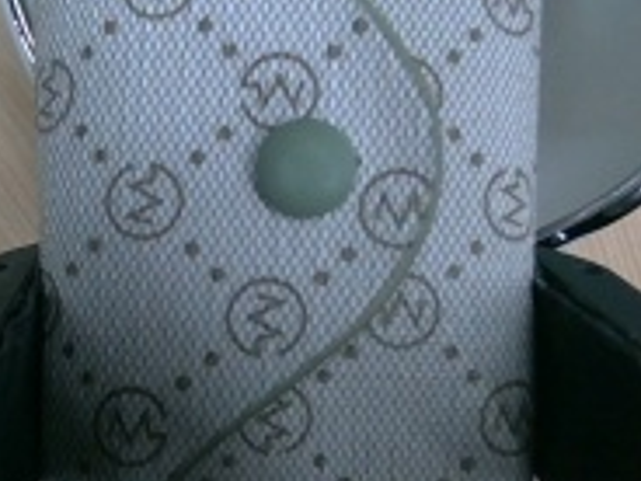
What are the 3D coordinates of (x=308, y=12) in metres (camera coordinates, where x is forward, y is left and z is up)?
(0.077, 0.001, 0.023)

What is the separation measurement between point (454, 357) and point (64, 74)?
50mm

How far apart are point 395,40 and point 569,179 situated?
0.076 metres

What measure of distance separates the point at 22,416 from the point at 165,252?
23 millimetres

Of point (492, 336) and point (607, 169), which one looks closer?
point (492, 336)

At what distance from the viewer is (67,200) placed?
76mm

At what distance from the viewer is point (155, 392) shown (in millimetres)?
78

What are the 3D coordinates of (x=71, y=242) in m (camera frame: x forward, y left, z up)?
(0.076, 0.026, 0.000)

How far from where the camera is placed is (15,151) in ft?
0.619

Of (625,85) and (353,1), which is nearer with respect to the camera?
(353,1)

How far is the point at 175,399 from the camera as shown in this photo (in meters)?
0.079

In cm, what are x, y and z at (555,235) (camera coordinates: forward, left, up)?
(14.0, -4.1, 0.1)

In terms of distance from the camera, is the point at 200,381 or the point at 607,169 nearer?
the point at 200,381

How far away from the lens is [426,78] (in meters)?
0.079

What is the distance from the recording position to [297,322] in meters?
0.079

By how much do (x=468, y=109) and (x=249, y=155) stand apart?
0.075 ft

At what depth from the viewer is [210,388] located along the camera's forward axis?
0.258ft

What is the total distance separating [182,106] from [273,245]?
1.7 centimetres

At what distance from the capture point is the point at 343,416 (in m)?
0.081

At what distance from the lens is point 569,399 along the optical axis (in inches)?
3.25

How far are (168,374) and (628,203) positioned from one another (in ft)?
0.296
